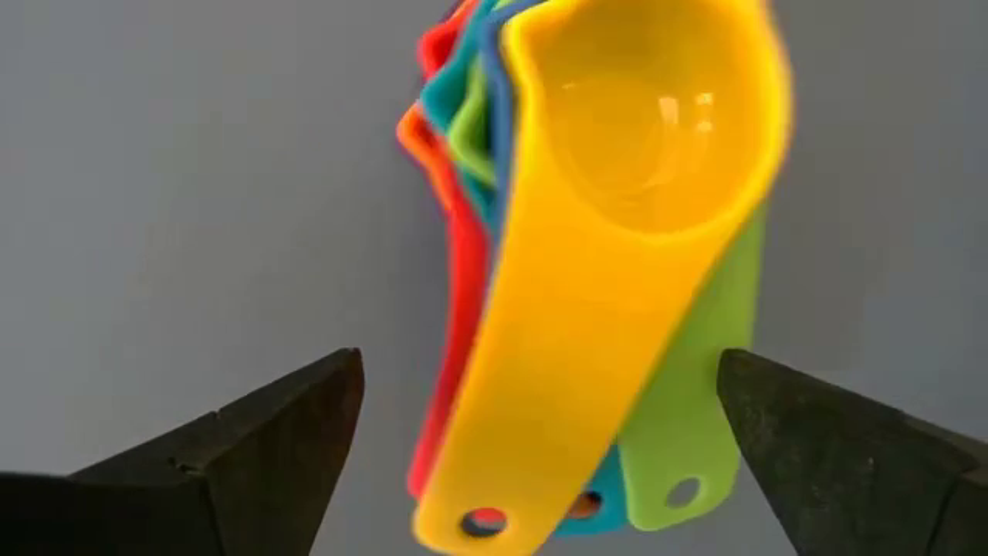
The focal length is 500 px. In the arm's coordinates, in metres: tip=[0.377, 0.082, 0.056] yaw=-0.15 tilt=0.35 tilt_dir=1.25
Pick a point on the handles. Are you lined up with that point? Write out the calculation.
Handles: pixel (510, 462)
Going straight down, the gripper lands at: (544, 369)
Gap right in the image ≈ -0.008 m
Gap up in the image ≈ -0.020 m
Image right, in the arm's axes = (cos(yaw), sin(yaw)) = (cos(-0.15), sin(-0.15)) = (0.989, -0.149)
Image up, in the arm's axes = (-sin(yaw), cos(yaw)) = (0.149, 0.989)
Move = gap right · image right + gap up · image up = -0.008 · (0.989, -0.149) + (-0.020) · (0.149, 0.989) = (-0.011, -0.019) m
Goal = tip + move = (0.377, 0.082) + (-0.011, -0.019) = (0.366, 0.063) m
Length of the move = √((-0.011)² + (-0.019)²) = 0.022 m
Lined up (within 0.02 m)? 0.022 ≥ 0.02, so no
